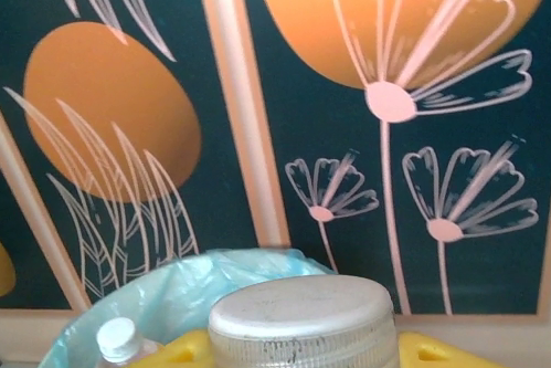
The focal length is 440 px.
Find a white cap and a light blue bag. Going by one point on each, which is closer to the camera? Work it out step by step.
White cap: pixel (119, 340), depth ≈ 33.5 cm
Light blue bag: pixel (169, 302), depth ≈ 44.7 cm
Compare the depths: 33.5 < 44.7
Answer: white cap
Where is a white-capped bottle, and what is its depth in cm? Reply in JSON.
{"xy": [306, 346], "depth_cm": 7.2}
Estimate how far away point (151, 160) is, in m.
0.549
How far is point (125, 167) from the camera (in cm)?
56.2
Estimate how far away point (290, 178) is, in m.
0.526
